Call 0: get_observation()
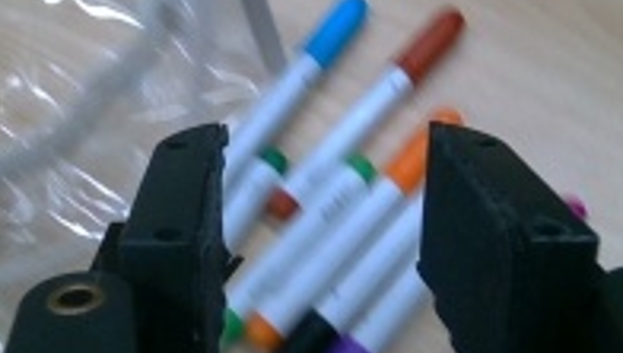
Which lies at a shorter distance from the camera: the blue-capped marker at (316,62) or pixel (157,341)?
pixel (157,341)
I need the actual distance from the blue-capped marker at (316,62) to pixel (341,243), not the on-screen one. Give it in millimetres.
87 mm
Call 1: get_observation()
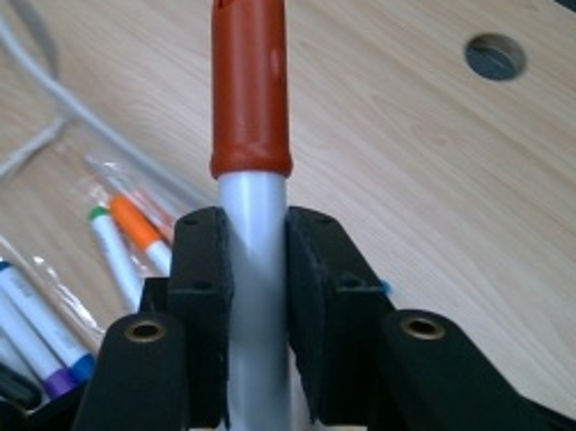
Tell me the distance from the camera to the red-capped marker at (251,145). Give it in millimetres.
107 mm
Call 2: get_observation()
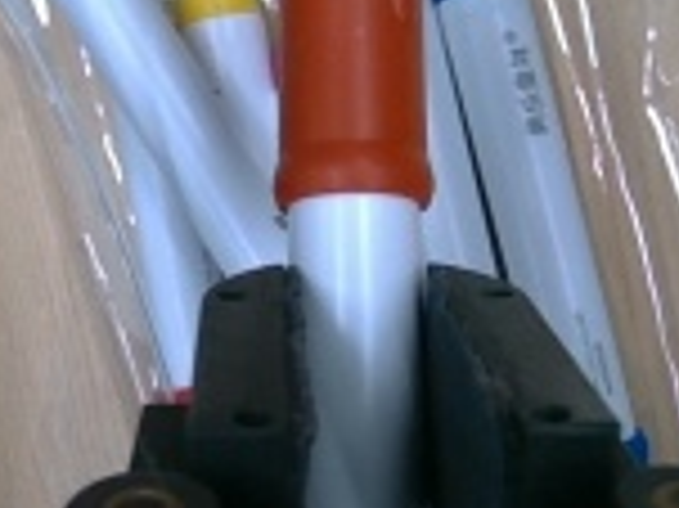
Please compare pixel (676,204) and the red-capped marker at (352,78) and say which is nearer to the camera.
the red-capped marker at (352,78)
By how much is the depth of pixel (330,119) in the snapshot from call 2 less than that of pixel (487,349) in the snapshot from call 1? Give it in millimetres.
232 mm
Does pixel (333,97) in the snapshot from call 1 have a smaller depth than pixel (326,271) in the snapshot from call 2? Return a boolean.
false
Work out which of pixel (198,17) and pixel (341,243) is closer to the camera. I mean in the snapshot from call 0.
pixel (341,243)
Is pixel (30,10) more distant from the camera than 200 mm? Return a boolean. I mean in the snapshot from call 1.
true
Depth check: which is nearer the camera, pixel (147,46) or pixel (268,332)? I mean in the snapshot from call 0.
pixel (268,332)
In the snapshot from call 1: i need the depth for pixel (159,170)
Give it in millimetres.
359 mm
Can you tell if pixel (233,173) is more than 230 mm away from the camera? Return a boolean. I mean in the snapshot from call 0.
true
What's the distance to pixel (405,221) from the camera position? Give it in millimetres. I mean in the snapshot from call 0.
302 mm
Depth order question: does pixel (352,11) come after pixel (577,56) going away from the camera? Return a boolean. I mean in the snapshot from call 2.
false
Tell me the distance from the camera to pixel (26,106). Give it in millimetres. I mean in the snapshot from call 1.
368 mm
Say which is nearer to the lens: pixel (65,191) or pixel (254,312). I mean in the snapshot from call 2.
pixel (254,312)
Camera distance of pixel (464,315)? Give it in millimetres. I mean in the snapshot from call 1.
346 mm
